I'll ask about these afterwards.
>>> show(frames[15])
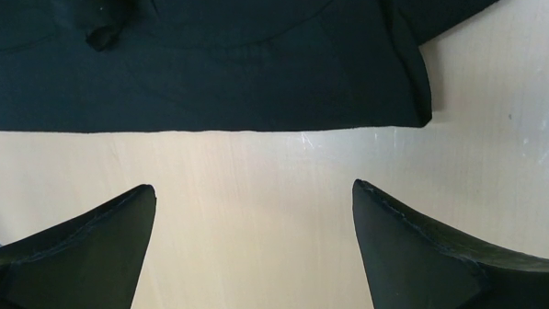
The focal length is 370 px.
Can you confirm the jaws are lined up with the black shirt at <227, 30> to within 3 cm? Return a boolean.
True
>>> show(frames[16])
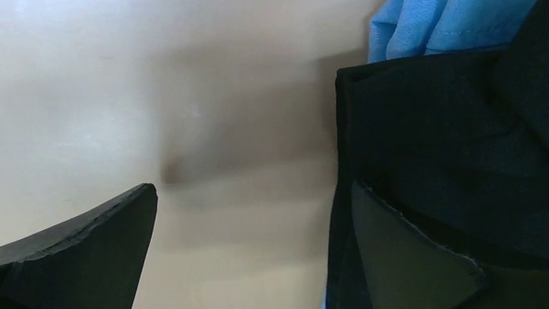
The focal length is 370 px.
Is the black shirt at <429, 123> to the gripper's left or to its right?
right
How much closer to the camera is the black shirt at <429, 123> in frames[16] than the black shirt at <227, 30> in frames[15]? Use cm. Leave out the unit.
10.0
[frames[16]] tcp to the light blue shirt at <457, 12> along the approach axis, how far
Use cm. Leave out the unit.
2.4
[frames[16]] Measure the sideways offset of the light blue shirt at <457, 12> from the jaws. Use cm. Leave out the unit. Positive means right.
6.6
